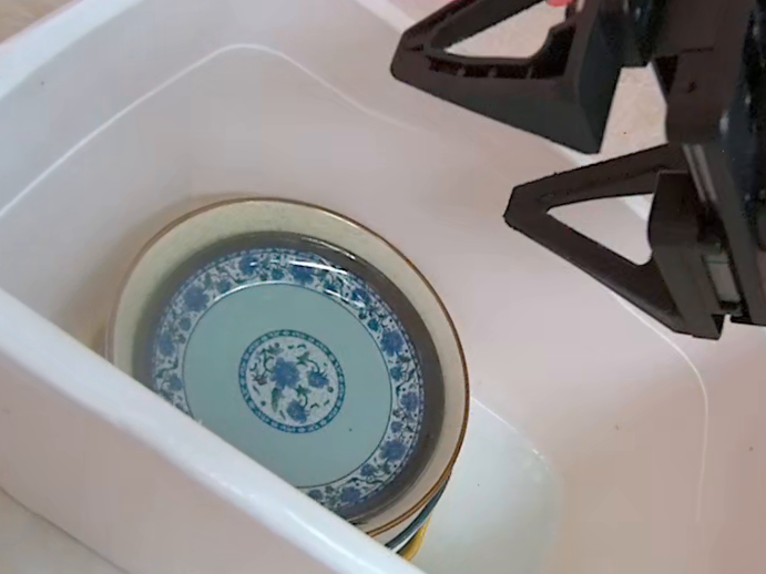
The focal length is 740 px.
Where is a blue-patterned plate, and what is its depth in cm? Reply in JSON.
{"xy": [277, 324], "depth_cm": 38.7}
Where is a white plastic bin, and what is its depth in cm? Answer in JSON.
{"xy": [233, 79], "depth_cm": 36.5}
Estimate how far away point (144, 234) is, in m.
0.372
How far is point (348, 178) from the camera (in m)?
0.410
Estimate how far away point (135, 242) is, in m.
0.367
